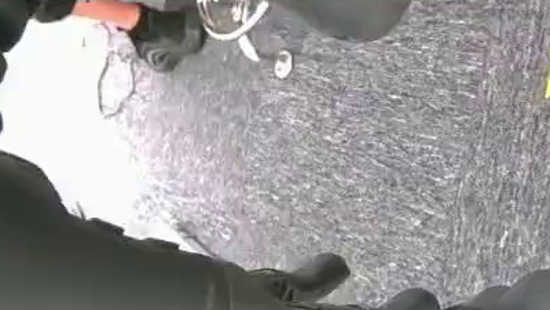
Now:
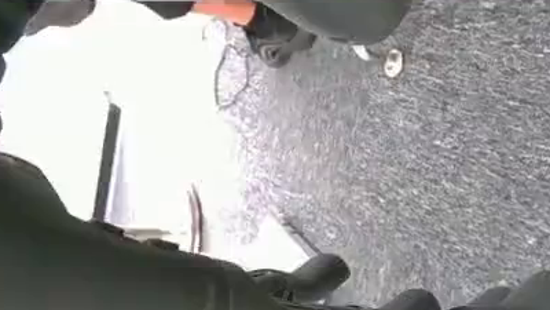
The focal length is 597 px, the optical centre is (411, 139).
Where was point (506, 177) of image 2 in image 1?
[392, 166]
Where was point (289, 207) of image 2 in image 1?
[182, 212]
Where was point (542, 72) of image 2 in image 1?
[421, 67]
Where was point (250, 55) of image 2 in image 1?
[136, 61]
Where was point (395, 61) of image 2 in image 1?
[284, 62]
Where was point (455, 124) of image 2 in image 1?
[344, 119]
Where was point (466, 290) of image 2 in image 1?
[359, 275]
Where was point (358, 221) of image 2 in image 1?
[252, 219]
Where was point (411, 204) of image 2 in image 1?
[304, 199]
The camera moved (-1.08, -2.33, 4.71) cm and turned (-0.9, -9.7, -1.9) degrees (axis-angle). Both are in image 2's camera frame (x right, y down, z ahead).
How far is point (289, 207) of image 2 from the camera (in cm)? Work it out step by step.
Match in image 1: (182, 212)
Lens distortion: small
Corrected for the turn = (182, 212) rotated by (0.9, 9.7, 1.9) degrees = (290, 194)
Parallax in y = 194 - 207 = -13 px
Pixels from centre = 194 - 139 = 55 px
Depth = (focal length · move down - pixels from centre · move ahead) / parallax = (597 · (-2.33) - 55 · 4.71) / (-13) = (-1391.01 - 259.05) / (-13) = -1650.06 / (-13) = 126.9 cm
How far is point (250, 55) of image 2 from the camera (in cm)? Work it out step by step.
Match in image 1: (136, 61)
Lens distortion: small
Corrected for the turn = (136, 61) rotated by (0.9, 9.7, 1.9) degrees = (253, 49)
Parallax in y = 49 - 55 = -6 px, too small to triangulate
Estimated depth ≈ 150.2 cm
